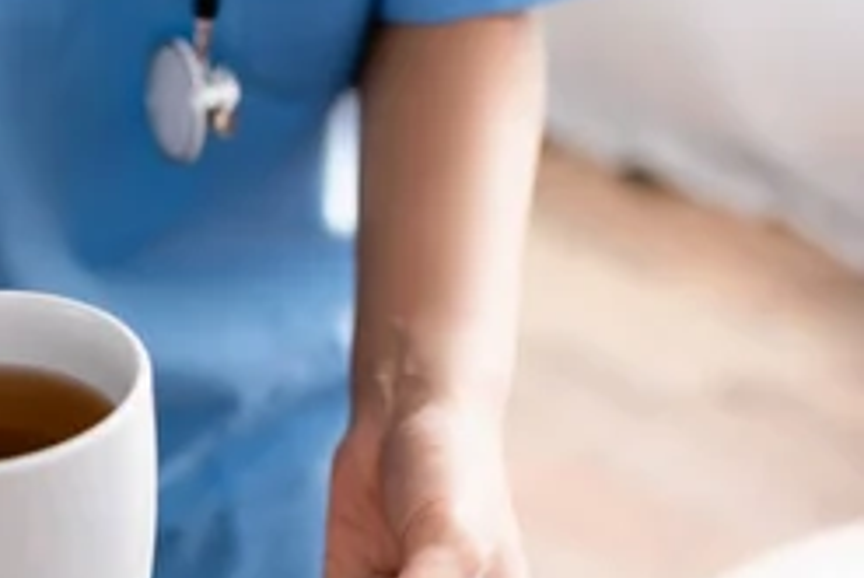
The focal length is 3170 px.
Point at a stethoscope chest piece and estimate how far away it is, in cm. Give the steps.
Position in the image: (190, 99)
Opposite edges: (183, 36), (190, 166)
Size in the image = √((190 − 183)² + (166 − 36)²) = 130 px
Actual size ≈ 4.6 cm
Depth = focal length × actual size ÷ size in the image = 3170 × 4.6 ÷ 130 = 112.2 cm
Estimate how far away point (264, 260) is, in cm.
120.7
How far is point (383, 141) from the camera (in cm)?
118.1
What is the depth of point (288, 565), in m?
1.271
